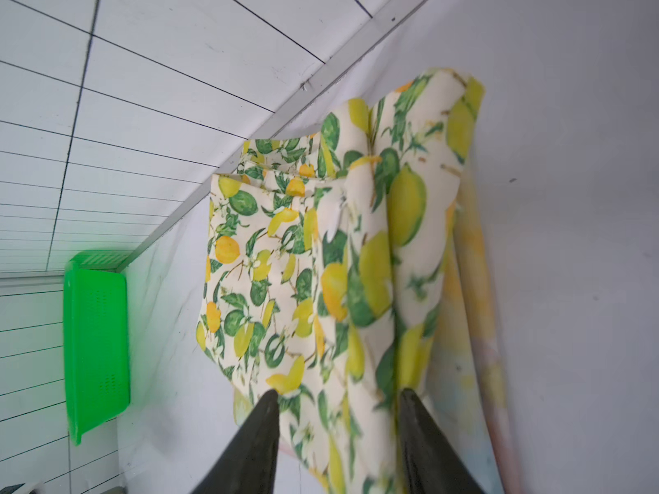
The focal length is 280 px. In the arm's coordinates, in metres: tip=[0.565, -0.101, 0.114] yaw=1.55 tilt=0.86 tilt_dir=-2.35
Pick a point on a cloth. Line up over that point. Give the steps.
Cloth: at (287, 321)
Spot straight below the gripper: (436, 343)
Offset right in the picture ≈ -0.082 m
Offset up in the picture ≈ 0.010 m
Picture right, in the arm's axes = (cos(yaw), sin(yaw)) = (cos(1.55), sin(1.55)) = (0.021, 1.000)
Picture up, in the arm's axes = (-sin(yaw), cos(yaw)) = (-1.000, 0.021)
Move = offset right × picture right + offset up × picture up = -0.082 × (0.021, 1.000) + 0.010 × (-1.000, 0.021) = (-0.012, -0.082) m
New position = tip + move = (0.565, -0.101) + (-0.012, -0.082) = (0.553, -0.183) m
Distance to move = √((-0.012)² + (-0.082)²) = 0.083 m
Lined up to begin with (within 0.02 m)? 0.083 ≥ 0.02, so no
